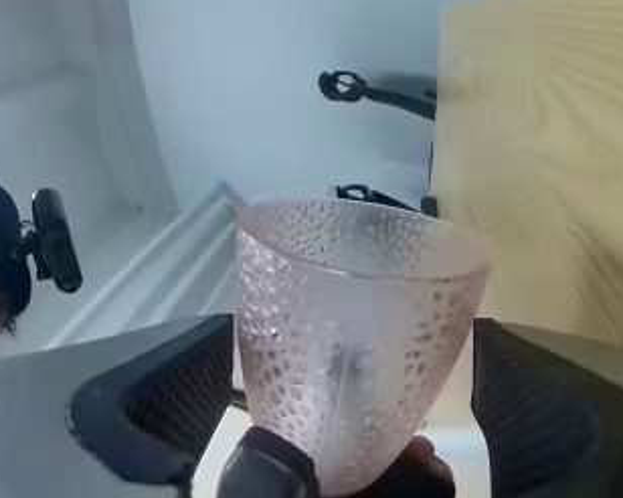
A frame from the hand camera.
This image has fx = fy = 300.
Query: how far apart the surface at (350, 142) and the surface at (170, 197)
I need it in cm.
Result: 158.5
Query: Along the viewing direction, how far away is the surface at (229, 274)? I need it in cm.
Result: 214.6
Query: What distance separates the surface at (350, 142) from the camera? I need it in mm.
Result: 1635
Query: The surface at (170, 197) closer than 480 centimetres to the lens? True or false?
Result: True.
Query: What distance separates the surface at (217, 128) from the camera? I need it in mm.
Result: 1830
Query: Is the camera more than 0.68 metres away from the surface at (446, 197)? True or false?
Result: False.
